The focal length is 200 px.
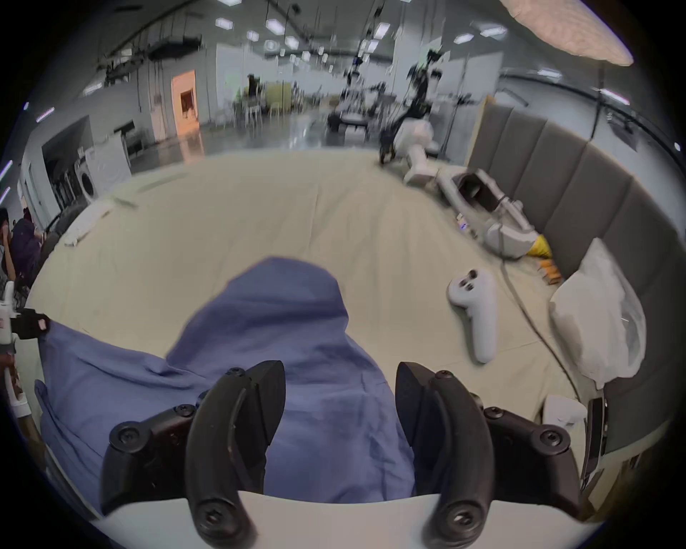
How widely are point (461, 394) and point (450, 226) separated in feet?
1.27

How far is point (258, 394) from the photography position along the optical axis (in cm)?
7.3

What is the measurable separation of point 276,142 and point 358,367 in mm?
3312

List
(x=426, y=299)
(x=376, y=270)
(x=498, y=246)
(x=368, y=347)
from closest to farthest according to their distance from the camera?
(x=368, y=347)
(x=426, y=299)
(x=376, y=270)
(x=498, y=246)

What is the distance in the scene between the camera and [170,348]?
167mm

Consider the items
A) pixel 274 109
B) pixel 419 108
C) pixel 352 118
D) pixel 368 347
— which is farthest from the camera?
pixel 274 109

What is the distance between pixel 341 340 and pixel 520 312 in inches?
11.59

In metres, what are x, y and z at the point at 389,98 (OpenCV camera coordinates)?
(0.787, -2.993, 2.535)

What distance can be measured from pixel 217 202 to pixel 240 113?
572.4 cm

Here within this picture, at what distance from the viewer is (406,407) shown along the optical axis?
0.09m

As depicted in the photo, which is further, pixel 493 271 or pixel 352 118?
pixel 352 118

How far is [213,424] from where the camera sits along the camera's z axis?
0.04m

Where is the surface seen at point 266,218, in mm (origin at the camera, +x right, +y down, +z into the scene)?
(-135, -98, 331)

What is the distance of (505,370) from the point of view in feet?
0.61

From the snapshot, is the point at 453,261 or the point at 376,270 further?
the point at 453,261

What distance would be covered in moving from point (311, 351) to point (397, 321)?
10.4cm

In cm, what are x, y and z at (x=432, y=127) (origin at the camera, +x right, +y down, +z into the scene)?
(156.1, -258.2, 273.6)

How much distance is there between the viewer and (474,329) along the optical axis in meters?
0.21

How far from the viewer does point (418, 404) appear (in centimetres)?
7.5

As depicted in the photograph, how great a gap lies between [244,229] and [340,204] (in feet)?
0.60

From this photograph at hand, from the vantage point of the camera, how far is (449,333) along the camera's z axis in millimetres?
220

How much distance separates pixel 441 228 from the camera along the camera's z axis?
1.193ft

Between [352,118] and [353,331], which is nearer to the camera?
[353,331]
